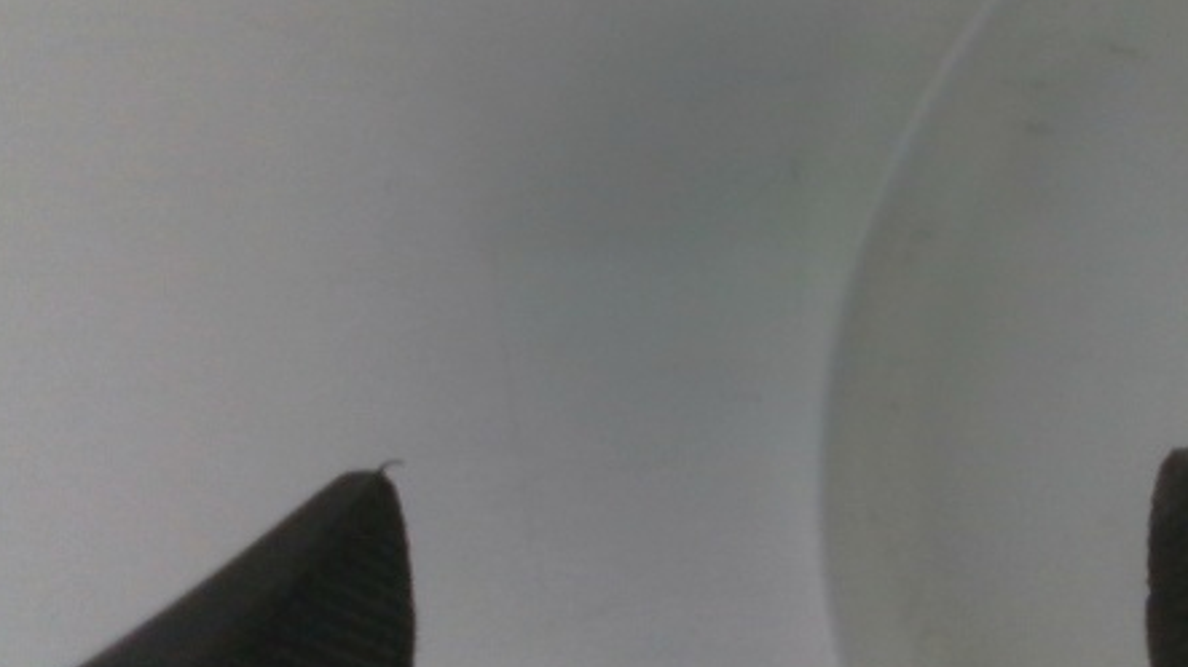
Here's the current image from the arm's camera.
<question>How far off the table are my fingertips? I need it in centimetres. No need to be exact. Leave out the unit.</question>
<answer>4</answer>
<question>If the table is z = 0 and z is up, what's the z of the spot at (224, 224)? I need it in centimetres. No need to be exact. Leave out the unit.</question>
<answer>0</answer>
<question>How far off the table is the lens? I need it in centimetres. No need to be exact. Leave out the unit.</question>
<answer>15</answer>
